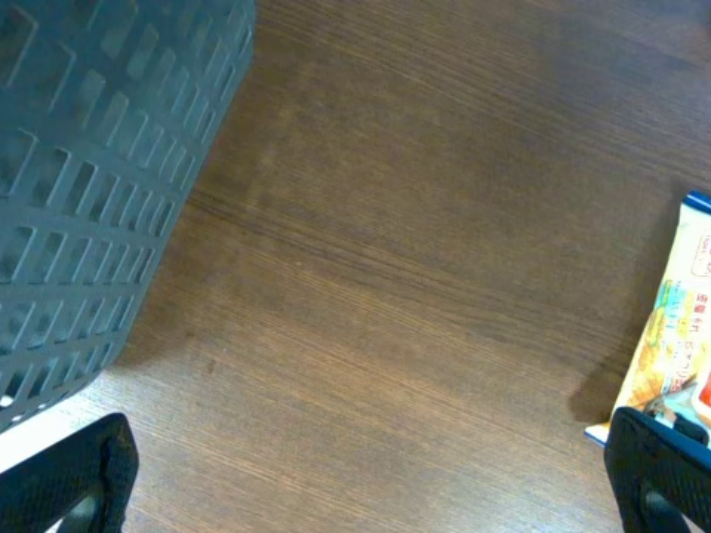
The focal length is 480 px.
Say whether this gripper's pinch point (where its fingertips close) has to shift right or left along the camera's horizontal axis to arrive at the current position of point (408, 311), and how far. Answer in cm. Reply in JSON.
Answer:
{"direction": "right", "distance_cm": 4.0}

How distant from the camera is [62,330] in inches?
10.81

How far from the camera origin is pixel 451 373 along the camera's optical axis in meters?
0.38

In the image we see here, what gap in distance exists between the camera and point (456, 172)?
39.2 centimetres

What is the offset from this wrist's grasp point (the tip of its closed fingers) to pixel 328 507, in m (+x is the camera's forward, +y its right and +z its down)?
(0.282, -0.024, 0.155)

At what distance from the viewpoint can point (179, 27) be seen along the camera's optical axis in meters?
0.26

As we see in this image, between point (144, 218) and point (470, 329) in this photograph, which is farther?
point (470, 329)

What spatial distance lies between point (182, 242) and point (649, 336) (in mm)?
382

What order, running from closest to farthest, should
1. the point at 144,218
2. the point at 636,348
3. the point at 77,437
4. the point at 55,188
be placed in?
the point at 77,437, the point at 55,188, the point at 144,218, the point at 636,348

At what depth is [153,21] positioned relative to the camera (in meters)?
0.23

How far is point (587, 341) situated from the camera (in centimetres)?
37.6

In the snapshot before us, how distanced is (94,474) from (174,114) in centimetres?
26.1

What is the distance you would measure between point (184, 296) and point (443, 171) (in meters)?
0.23

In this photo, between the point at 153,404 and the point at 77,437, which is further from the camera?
the point at 153,404

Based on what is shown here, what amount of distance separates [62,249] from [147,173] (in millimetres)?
76

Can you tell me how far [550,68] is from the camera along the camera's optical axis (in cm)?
39.5

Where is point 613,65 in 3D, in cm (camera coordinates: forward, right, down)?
(39.2, 21.7, -16.8)

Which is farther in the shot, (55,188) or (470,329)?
(470,329)

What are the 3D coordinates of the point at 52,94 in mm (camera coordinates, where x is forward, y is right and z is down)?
(187, -116, -66)

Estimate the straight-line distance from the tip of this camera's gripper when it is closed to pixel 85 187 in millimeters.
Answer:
210

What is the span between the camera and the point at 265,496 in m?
0.38

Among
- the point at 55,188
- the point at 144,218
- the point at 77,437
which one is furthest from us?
the point at 144,218

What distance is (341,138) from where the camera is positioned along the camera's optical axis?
399 millimetres

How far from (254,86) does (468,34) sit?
18.6 centimetres

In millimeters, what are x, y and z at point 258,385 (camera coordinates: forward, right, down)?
(386, -77, 95)

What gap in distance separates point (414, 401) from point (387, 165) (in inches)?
7.58

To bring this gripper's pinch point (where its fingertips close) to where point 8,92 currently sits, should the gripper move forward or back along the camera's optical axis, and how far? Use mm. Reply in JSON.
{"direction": "forward", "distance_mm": 71}
